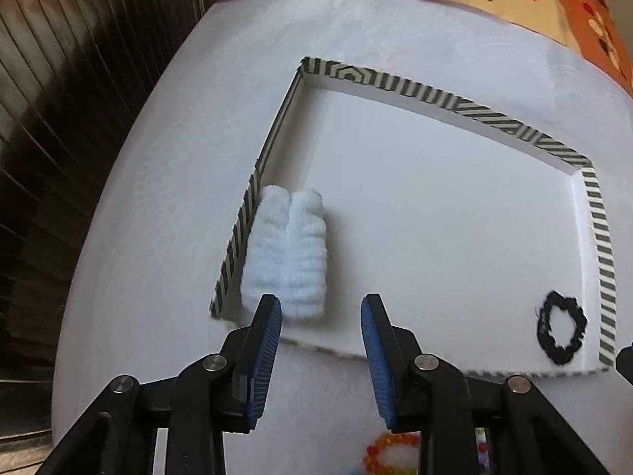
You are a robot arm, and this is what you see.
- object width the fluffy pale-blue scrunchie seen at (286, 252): 4.7 cm.
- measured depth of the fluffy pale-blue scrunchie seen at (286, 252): 17.8 cm.
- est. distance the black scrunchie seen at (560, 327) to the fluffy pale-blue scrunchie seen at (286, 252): 25.0 cm.
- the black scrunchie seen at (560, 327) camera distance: 21.0 cm.
